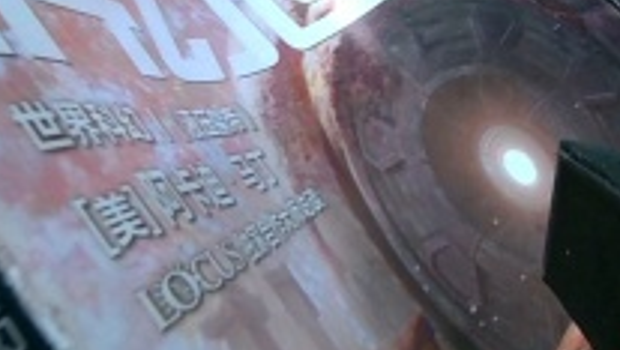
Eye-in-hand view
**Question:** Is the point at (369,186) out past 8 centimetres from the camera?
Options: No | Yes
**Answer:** Yes

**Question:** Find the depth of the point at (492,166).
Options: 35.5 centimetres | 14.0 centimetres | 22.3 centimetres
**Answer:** 14.0 centimetres

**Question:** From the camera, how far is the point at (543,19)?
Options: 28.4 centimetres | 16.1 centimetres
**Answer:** 16.1 centimetres

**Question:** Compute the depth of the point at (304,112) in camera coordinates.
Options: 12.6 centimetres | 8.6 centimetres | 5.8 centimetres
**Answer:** 12.6 centimetres

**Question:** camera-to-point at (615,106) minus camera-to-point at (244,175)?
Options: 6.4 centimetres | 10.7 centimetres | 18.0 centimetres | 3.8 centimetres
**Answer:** 6.4 centimetres

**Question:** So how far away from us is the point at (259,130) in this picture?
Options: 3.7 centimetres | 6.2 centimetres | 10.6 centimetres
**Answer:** 10.6 centimetres

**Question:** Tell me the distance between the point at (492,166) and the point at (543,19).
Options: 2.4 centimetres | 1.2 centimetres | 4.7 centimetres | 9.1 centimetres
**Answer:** 4.7 centimetres

